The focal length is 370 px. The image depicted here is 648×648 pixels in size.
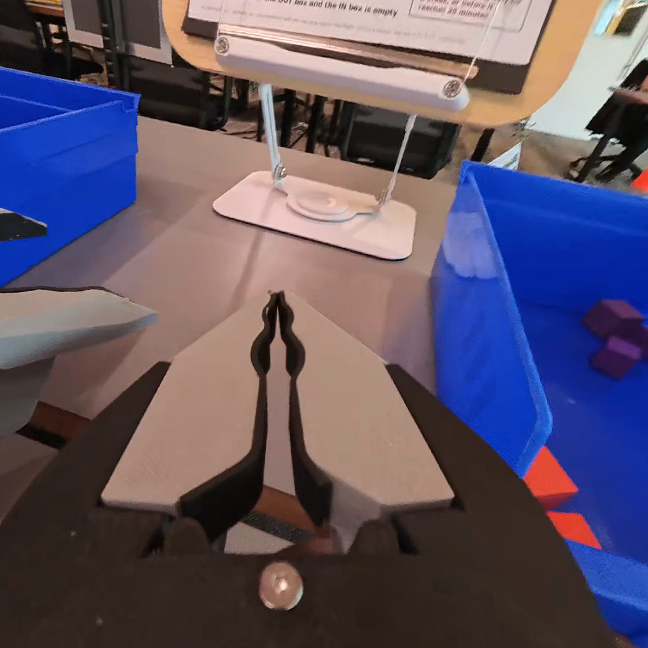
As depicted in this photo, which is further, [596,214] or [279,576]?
[596,214]

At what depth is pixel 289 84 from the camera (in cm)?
33.0

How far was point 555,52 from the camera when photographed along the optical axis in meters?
0.298

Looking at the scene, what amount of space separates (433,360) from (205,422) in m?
0.232

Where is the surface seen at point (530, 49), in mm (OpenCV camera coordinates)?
(148, -201, 298)

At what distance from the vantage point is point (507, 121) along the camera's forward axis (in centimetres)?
31.2

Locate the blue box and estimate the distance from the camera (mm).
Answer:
(479,318), 196 mm

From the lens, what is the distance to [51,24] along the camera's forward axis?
219.9cm

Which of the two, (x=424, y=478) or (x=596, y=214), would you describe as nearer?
(x=424, y=478)

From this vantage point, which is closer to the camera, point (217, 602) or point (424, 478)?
point (217, 602)

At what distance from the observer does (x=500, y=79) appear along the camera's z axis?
0.304 metres

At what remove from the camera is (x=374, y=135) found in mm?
1836

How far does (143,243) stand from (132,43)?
0.666m

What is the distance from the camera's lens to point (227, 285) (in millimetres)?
305

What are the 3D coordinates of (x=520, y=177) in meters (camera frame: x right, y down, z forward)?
(0.155, -0.118, 0.324)

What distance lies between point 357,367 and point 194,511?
0.167ft

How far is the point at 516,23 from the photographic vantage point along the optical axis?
0.969 feet

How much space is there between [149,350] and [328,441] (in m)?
0.196

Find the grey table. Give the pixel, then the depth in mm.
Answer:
(200,270), 315 mm
